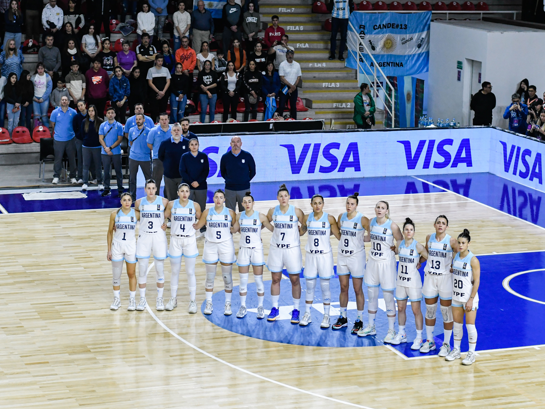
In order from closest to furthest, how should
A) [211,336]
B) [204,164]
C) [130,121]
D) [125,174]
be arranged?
[211,336], [204,164], [130,121], [125,174]

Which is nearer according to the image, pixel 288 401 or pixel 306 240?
pixel 288 401

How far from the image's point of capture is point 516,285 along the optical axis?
43.5 ft

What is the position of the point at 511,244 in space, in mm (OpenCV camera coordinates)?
(4502, 761, 15551)

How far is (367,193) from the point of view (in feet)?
63.6

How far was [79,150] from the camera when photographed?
19.3 metres

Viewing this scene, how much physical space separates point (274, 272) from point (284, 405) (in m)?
2.62

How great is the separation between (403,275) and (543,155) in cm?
1034

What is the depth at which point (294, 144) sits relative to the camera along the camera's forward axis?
67.0 feet

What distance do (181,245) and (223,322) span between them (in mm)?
1231

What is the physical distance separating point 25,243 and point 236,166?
4228 millimetres

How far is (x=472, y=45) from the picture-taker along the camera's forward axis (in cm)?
2533

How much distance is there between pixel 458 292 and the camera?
33.1 feet

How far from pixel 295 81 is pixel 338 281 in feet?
34.5

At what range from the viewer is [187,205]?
38.1 ft

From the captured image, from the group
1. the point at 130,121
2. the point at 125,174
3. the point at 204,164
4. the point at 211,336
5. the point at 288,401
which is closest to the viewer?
the point at 288,401

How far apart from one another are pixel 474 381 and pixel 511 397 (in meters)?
0.53

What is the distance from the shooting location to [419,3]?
28.8 meters

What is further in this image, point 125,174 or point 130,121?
point 125,174

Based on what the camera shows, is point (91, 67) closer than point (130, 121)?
No

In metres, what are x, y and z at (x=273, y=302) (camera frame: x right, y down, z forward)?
(0.02, 1.38, 11.66)

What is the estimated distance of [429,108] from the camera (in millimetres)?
28064

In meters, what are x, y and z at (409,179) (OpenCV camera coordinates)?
(3.51, -0.65, 21.05)
